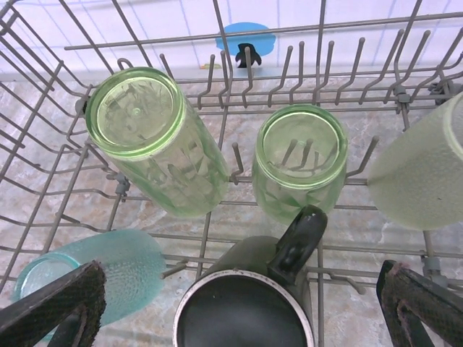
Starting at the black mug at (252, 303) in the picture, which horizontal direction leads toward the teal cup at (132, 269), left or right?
Left.

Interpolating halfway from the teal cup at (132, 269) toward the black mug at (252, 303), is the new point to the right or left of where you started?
Right.

